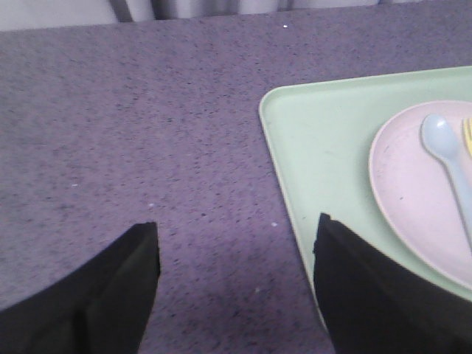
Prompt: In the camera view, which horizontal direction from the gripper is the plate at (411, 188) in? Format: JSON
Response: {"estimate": "right"}

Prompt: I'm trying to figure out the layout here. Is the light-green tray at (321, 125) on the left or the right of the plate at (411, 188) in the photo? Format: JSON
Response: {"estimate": "left"}

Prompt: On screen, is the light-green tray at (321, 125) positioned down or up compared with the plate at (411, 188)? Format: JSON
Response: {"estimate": "up"}

